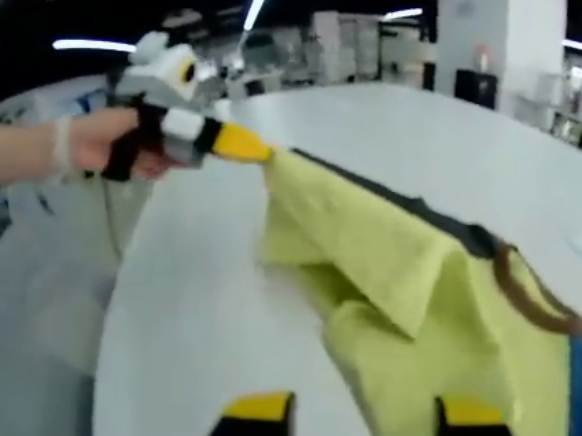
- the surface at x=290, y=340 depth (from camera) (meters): 0.214
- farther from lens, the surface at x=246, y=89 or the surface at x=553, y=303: surface at x=246, y=89
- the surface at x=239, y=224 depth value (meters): 0.378
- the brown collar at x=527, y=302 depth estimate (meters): 0.184
